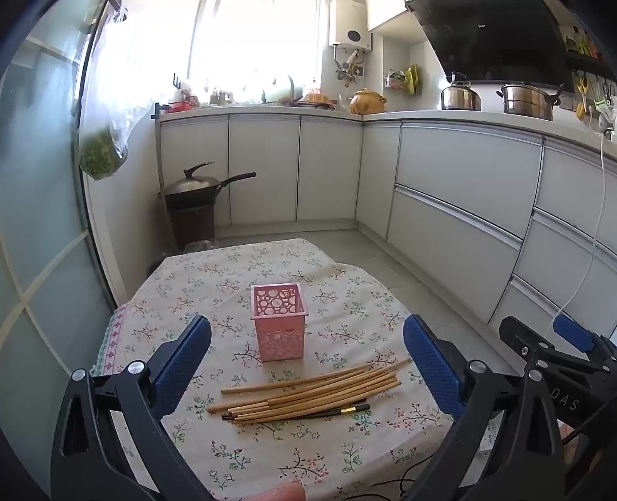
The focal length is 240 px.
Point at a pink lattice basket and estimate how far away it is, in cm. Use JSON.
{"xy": [277, 336], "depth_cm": 32.6}
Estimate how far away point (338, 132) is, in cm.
130.6
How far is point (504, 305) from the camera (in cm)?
57.4
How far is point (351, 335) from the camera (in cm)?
40.8
